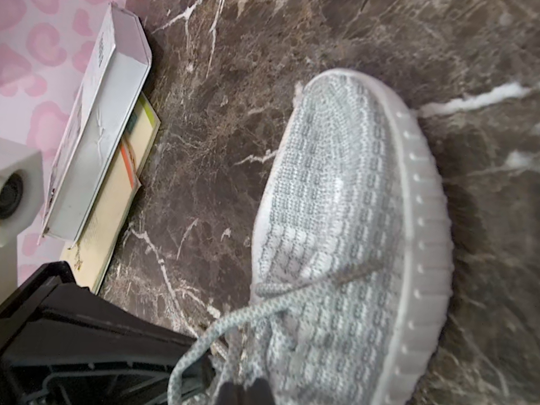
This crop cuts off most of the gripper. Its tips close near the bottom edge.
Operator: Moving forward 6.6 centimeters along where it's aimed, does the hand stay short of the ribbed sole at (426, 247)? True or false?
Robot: False.
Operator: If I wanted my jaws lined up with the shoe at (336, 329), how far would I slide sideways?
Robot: 3.4 centimeters right.
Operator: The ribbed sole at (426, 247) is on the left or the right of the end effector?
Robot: Right.
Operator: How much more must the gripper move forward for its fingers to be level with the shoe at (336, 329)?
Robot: 3.6 centimeters.
